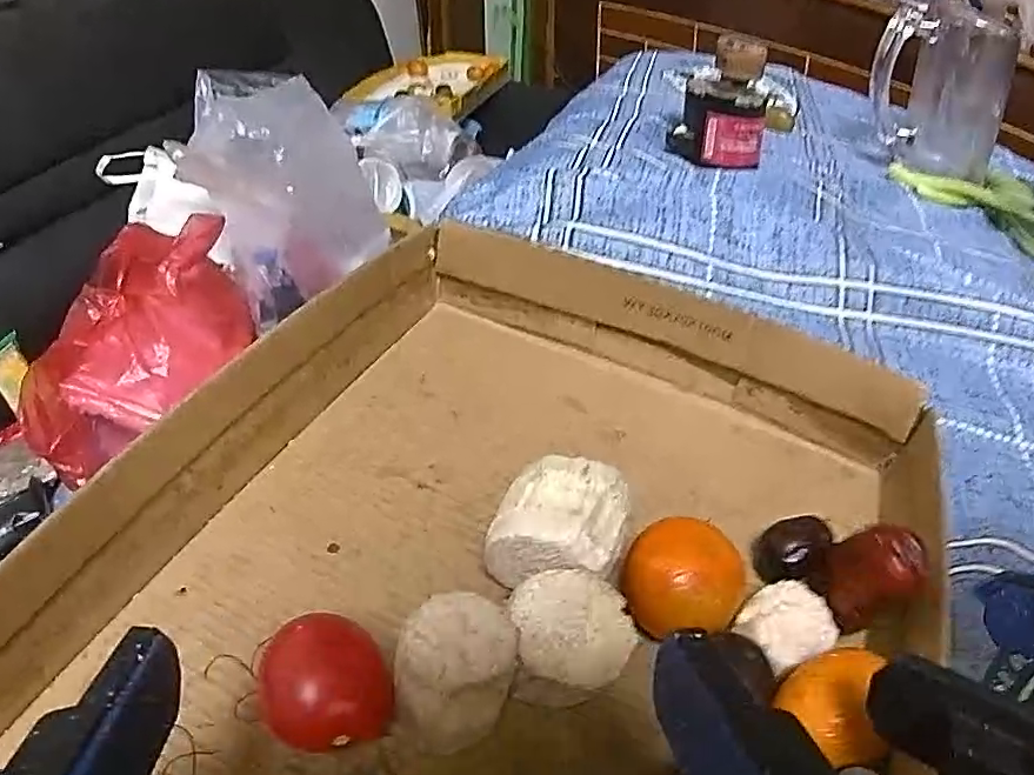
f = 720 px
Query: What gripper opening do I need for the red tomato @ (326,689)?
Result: 2.8 cm.
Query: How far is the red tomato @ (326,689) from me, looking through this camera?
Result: 14.3 cm.
